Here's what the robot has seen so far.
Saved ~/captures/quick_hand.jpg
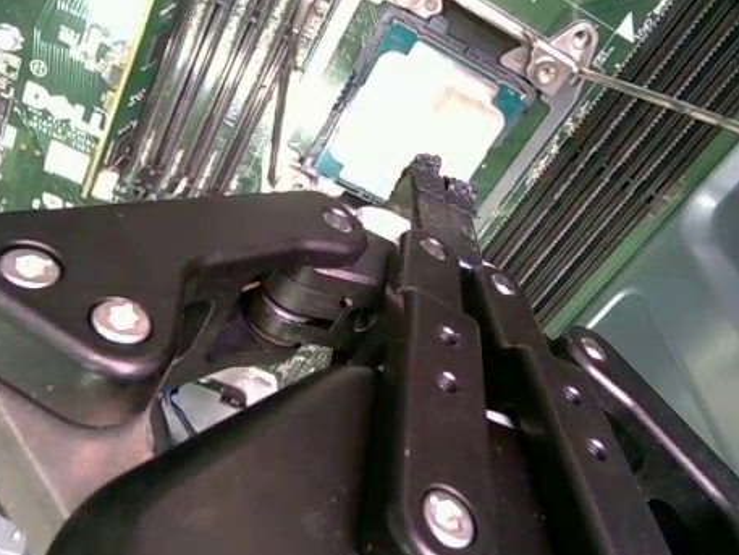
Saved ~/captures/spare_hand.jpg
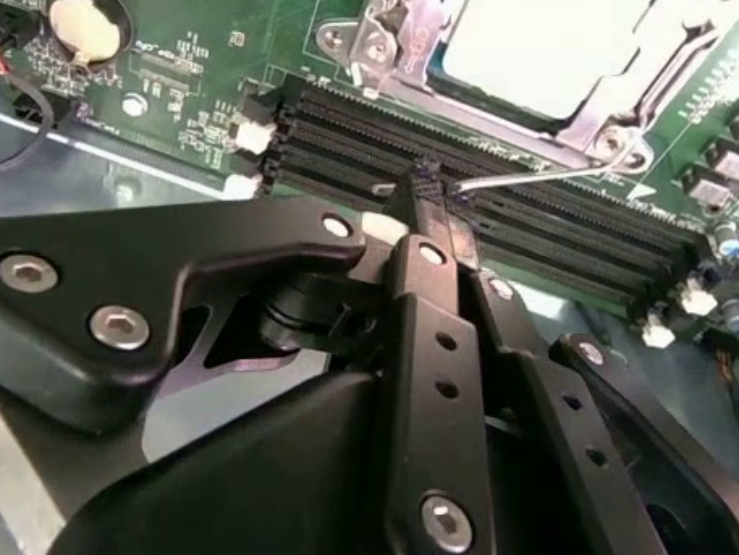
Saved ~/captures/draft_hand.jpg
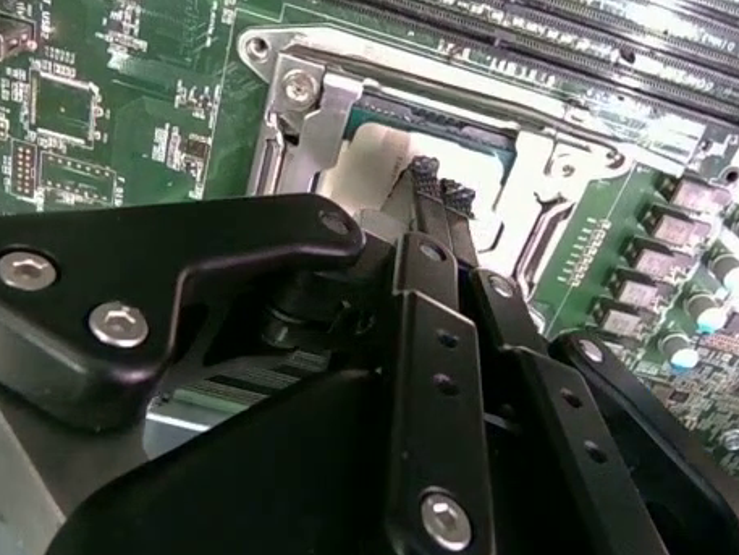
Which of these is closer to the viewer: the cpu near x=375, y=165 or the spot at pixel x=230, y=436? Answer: the spot at pixel x=230, y=436
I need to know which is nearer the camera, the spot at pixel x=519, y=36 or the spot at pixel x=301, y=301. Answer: the spot at pixel x=301, y=301
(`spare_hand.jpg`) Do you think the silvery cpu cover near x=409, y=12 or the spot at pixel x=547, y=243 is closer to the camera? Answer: the silvery cpu cover near x=409, y=12
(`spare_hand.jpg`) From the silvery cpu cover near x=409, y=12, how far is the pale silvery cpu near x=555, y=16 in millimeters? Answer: 35 millimeters
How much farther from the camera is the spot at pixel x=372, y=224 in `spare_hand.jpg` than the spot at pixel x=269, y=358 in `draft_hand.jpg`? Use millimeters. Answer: 21 millimeters
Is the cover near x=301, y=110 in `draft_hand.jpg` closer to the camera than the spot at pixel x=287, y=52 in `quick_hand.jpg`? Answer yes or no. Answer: yes
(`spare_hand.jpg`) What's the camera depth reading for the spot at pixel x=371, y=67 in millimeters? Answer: 173 millimeters
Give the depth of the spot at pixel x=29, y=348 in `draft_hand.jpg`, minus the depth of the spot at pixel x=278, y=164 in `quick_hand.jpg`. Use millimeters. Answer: -139 millimeters
